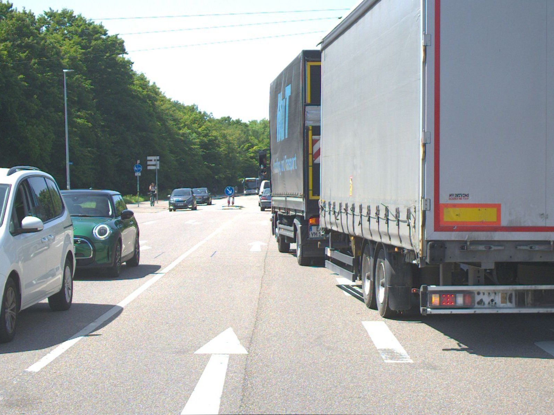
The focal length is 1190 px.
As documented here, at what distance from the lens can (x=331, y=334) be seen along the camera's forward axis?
12.2 metres

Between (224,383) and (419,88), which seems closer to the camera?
(224,383)

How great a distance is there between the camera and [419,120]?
11021 mm

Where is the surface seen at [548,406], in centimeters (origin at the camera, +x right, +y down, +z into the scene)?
(189, 138, 831)

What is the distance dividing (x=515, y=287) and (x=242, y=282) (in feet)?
22.4

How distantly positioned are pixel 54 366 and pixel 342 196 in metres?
7.24

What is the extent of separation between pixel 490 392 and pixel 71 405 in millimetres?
3106

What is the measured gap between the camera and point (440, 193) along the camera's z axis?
10247 mm

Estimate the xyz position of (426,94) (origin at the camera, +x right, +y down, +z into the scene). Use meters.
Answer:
(1.35, -1.02, 10.76)

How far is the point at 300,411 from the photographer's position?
26.6ft

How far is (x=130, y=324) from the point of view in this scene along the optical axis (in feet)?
43.3

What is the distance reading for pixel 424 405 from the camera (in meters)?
8.36

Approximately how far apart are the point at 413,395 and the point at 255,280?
10038 millimetres

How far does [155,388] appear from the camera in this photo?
8.95 metres

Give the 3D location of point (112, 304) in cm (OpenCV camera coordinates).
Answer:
(-208, 123, 1502)

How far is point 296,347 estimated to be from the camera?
1120 centimetres

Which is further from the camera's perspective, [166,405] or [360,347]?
[360,347]

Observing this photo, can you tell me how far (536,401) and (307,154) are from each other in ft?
37.3

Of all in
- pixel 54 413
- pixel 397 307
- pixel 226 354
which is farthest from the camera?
pixel 397 307

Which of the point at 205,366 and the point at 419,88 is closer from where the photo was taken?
the point at 205,366

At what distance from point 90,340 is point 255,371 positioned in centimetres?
240

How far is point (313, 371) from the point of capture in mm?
9922

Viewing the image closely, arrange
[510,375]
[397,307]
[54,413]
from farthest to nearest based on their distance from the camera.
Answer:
1. [397,307]
2. [510,375]
3. [54,413]
